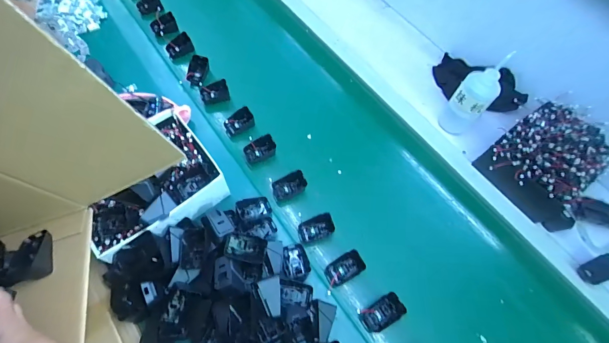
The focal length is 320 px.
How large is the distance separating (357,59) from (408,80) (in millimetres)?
206

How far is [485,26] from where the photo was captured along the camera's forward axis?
3.809ft

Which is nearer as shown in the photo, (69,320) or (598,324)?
(69,320)

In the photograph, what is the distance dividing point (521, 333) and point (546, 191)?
0.285 meters

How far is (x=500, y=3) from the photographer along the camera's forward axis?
1165 mm

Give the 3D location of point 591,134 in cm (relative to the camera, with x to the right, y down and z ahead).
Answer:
(62.3, -7.9, 69.6)

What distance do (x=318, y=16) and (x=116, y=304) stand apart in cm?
100.5

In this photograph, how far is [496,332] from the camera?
25.36 inches

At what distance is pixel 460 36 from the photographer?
3.901 feet

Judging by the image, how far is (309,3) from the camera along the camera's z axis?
3.567 ft

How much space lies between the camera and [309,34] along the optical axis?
3.226 ft

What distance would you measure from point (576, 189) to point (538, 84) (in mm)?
367

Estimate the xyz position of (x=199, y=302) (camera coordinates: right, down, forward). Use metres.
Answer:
(-0.178, 0.221, 0.542)

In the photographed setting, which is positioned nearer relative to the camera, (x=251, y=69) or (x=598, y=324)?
(x=598, y=324)

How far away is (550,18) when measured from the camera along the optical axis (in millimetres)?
1011

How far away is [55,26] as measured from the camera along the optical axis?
2.873ft

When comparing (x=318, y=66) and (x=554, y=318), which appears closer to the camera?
(x=554, y=318)

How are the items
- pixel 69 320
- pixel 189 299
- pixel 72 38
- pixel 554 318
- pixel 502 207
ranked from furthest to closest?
1. pixel 72 38
2. pixel 502 207
3. pixel 554 318
4. pixel 189 299
5. pixel 69 320

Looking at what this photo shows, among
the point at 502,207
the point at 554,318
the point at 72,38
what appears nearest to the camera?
the point at 554,318

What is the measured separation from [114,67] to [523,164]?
3.274ft

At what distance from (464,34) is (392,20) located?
33.9cm

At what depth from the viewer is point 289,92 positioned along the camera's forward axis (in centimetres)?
96.8

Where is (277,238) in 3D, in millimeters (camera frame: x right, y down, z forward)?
(-52, 132, 627)
